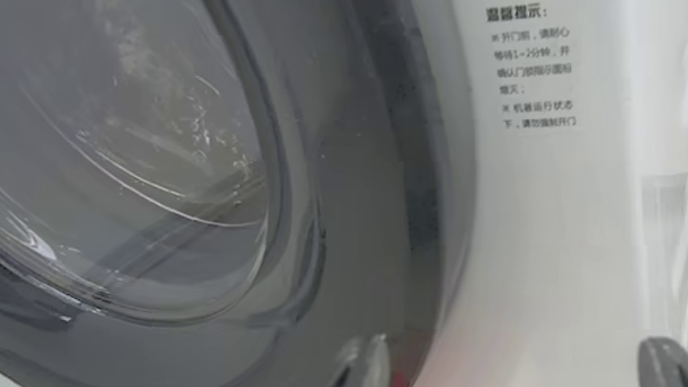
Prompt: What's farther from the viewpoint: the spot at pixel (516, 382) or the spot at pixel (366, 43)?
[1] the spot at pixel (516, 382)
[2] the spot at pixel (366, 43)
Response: 1

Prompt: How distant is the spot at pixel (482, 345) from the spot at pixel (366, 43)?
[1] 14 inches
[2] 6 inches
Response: 2

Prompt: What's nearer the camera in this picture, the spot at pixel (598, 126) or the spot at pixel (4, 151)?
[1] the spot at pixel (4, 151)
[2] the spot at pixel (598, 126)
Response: 2

